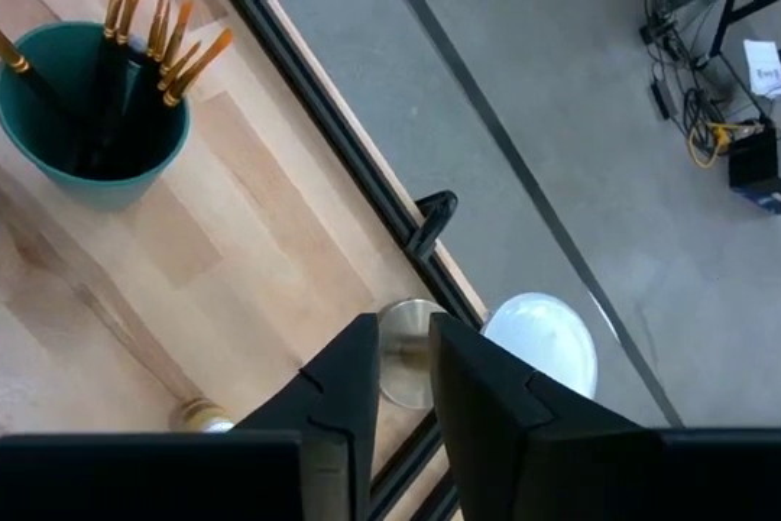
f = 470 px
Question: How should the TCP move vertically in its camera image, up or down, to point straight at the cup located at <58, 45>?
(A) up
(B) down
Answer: (A) up

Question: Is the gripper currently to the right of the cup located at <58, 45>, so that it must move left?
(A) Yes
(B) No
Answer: (A) Yes

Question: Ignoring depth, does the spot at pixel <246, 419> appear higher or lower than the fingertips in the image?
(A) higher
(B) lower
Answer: (B) lower

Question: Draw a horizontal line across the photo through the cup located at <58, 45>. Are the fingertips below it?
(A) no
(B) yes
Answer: (B) yes

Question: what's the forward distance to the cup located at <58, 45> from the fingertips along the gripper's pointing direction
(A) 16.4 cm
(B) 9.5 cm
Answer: (A) 16.4 cm

